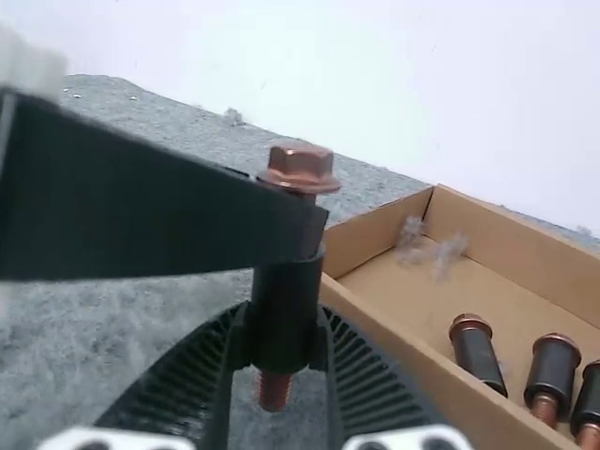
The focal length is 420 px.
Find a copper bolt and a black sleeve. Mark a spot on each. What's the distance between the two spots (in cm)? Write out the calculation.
Copper bolt: pixel (298, 170), depth ≈ 10.5 cm
Black sleeve: pixel (280, 300), depth ≈ 11.4 cm
Offset in the image plane ≈ 3.4 cm
Depth offset = 11.4 − 10.5 = 0.9 cm
Distance = √(offset in the image plane² + depth offset²) = √(3.4² + 0.9²) = 3.5 cm
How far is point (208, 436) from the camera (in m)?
0.08
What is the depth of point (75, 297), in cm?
22.6
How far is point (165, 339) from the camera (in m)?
0.21
